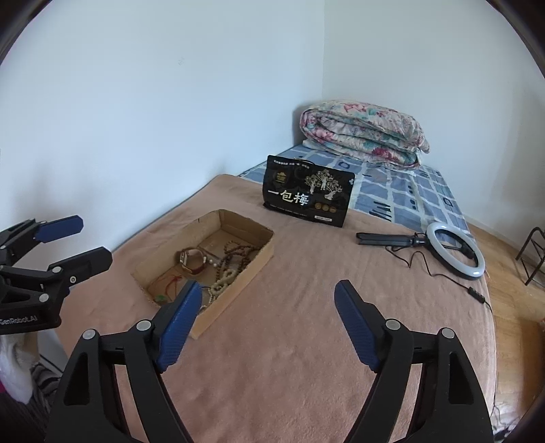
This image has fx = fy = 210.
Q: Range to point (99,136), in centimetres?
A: 32.6 centimeters
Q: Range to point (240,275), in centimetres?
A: 33.9 centimeters
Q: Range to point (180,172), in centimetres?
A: 58.8 centimeters
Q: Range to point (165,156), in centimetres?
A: 52.1 centimeters
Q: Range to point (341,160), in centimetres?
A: 101.7 centimeters
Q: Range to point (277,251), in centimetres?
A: 46.6 centimeters
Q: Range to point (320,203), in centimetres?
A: 52.7 centimeters
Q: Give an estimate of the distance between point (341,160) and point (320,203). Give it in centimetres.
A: 62.1 centimeters
